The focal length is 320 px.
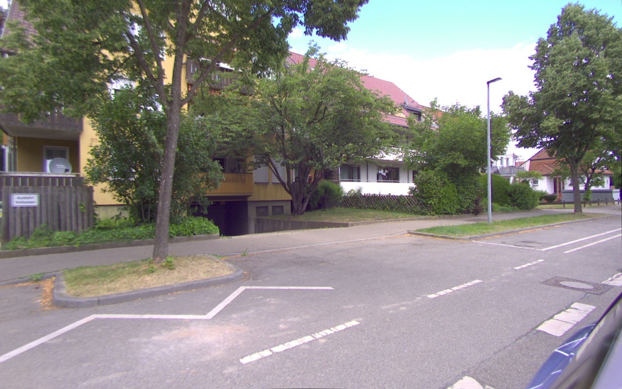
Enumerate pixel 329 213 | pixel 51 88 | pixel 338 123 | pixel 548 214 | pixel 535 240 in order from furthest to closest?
pixel 548 214, pixel 329 213, pixel 338 123, pixel 535 240, pixel 51 88

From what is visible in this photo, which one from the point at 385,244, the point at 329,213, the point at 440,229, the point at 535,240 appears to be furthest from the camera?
the point at 329,213

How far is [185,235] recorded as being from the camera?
355 inches

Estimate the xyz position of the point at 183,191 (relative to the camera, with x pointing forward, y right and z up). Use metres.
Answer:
(9.67, -3.71, -0.02)

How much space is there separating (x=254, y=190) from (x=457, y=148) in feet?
36.2

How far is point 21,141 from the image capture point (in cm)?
1366

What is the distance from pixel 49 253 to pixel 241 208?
37.4 feet

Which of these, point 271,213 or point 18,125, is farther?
point 271,213

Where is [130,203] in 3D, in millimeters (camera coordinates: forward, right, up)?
(9772, -5349, -366)

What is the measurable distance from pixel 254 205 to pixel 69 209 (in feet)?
33.3

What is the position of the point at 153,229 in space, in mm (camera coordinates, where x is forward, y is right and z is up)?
(8695, -4149, -1015)

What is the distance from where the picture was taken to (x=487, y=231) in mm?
11351

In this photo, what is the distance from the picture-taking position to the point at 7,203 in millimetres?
7685

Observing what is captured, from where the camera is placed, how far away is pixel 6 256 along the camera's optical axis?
6.83 m

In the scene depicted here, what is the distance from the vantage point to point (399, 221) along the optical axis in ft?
46.1

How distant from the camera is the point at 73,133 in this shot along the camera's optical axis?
13.3m

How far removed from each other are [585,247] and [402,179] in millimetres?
20561

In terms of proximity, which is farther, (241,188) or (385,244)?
(241,188)

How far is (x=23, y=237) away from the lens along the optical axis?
7.74 m

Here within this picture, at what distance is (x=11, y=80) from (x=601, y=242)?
1451 centimetres

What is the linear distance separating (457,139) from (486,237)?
751cm

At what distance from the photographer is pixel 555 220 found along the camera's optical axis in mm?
15712

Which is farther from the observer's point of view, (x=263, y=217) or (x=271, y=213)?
(x=271, y=213)
